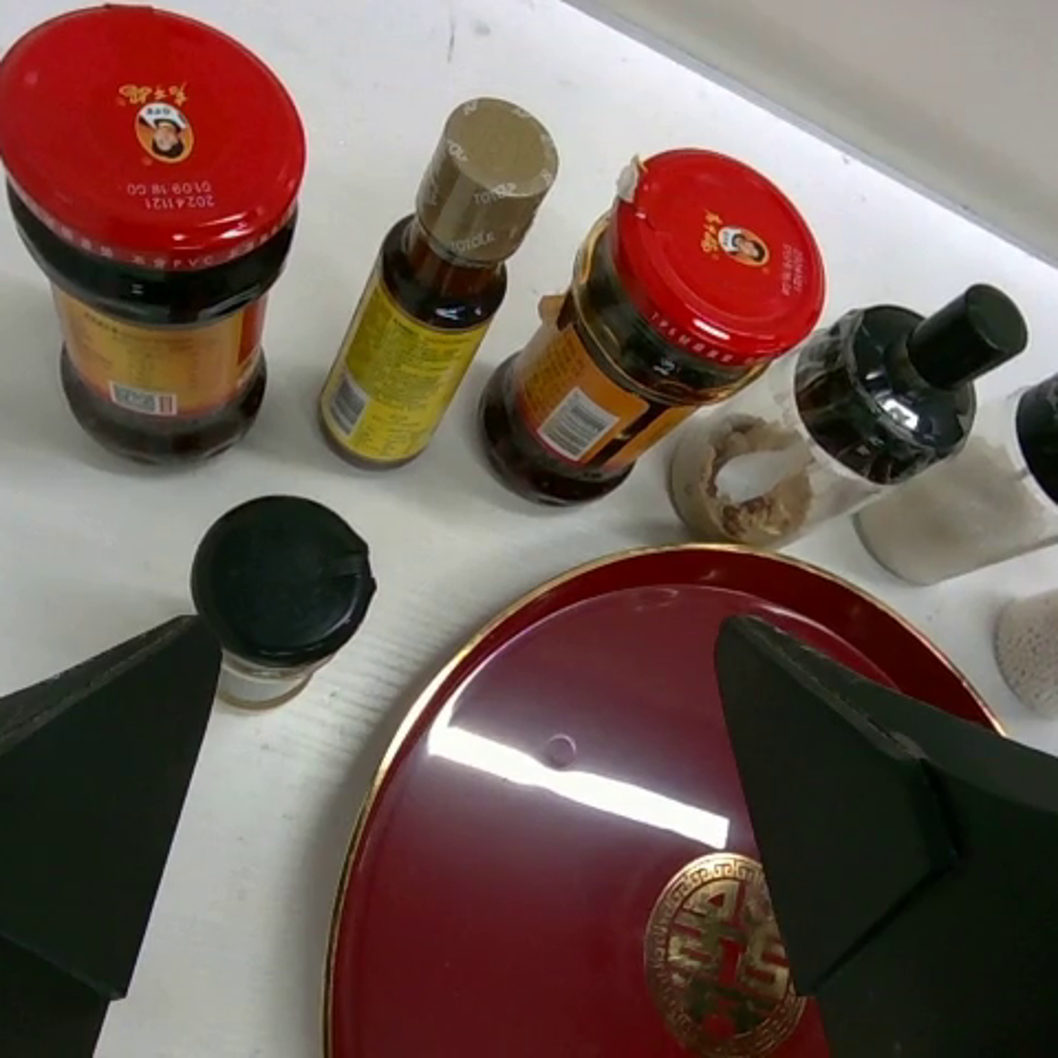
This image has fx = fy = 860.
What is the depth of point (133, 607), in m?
0.284
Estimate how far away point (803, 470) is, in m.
0.300
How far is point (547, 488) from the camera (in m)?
0.322
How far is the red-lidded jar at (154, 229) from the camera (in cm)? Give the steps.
Physical size ≈ 6.3 cm
Opposite edges: (34, 261), (299, 193)
Size in pixels = √((299 - 34)² + (261 - 193)²) = 274 px
Depth = focal length × physical size / size in pixels = 860 × 6.3 / 274 = 19.8 cm
